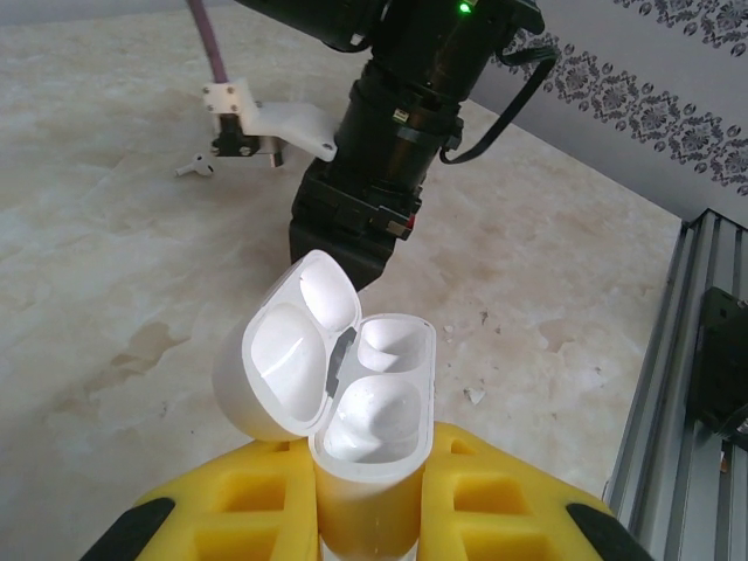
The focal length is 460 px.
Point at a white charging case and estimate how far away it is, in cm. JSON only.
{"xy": [325, 374], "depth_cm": 8.9}
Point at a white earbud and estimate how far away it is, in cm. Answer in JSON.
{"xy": [199, 166], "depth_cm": 39.4}
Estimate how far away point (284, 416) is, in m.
0.072
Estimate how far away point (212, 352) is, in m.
0.288
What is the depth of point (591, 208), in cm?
55.2
